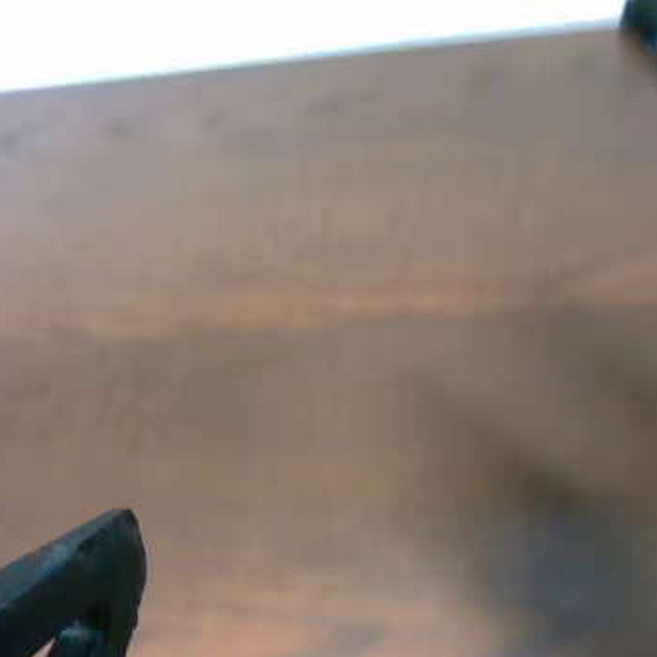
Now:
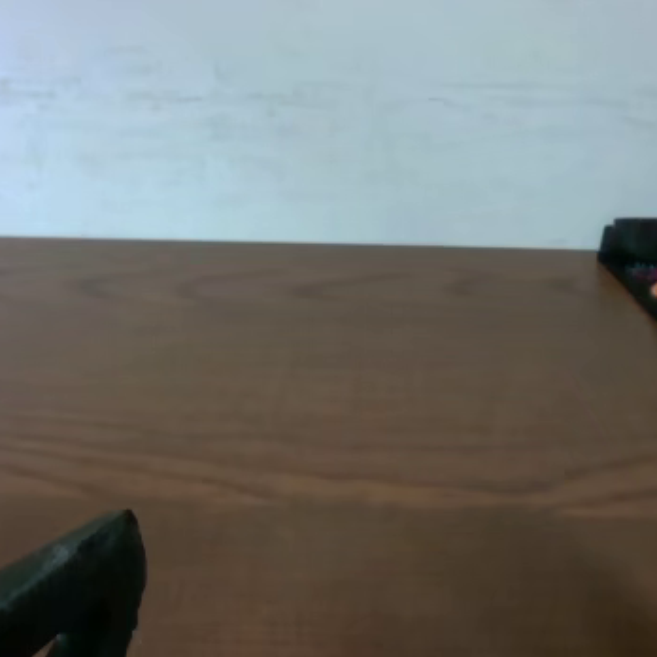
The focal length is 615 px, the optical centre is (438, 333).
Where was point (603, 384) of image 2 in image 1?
[624, 173]
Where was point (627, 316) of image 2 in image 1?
[649, 97]
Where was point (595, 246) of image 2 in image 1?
[615, 23]
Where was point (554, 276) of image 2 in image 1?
[574, 58]
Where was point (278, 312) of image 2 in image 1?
[304, 135]
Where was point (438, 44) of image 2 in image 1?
out of view
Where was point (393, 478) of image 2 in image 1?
[437, 286]
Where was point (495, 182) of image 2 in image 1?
out of view
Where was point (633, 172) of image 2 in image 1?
out of view
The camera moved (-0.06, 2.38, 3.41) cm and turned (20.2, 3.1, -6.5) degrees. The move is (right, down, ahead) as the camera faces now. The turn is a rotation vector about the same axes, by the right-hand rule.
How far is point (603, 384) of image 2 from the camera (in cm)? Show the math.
In image 1: (624, 173)
Lens distortion: small
Without the rotation = (624, 173) rotated by (-20.2, -3.1, 6.5) degrees = (588, 413)
Parallax in y = 413 - 384 = 29 px
Pixels from centre = 413 - 333 = 80 px
Depth = (focal length · move down - pixels from centre · move ahead) / parallax = (615 · 2.38 - 80 · 3.41) / 29 = (1463.7 - 272.8) / 29 = 1190.9 / 29 = 41.1 cm
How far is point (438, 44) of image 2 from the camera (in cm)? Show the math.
In image 1: out of view, so can't triangulate
Estimated depth ≈ 51.5 cm
